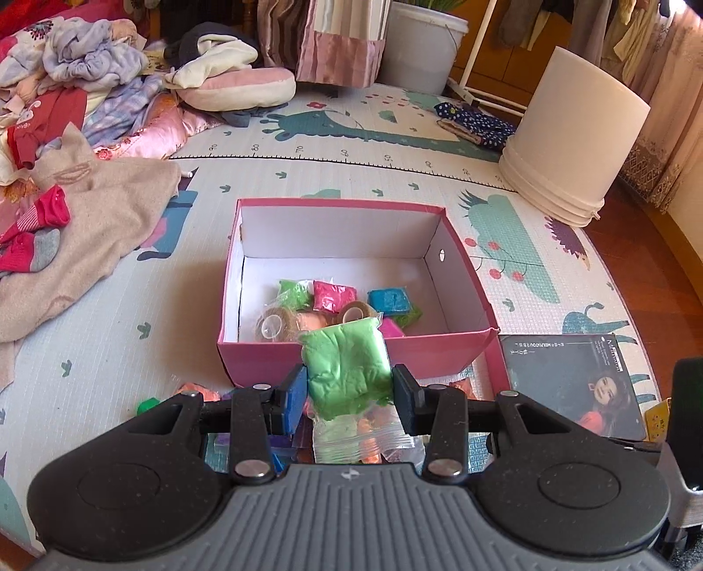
In this image, the depth of the surface at (x=519, y=327) is roughly 469 millimeters.
Of the two, the surface at (x=381, y=172) and the mat located at (x=132, y=316), the farther is the surface at (x=381, y=172).
The camera sees the light green clay bag located at (x=347, y=369) at a depth of 148 millimeters.
The camera sees the surface at (x=318, y=194) at a depth of 590 millimeters.
